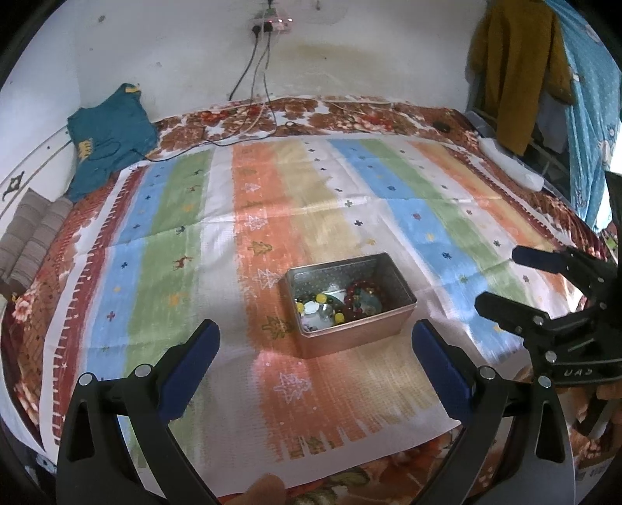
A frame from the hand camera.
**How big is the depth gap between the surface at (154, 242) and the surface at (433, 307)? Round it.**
2 in.

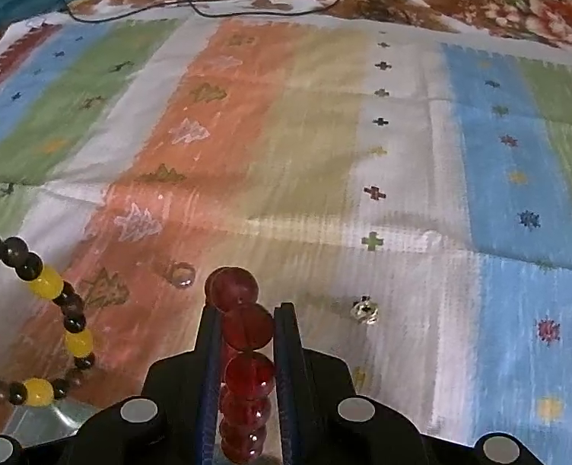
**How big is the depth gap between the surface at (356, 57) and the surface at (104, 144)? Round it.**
4 in.

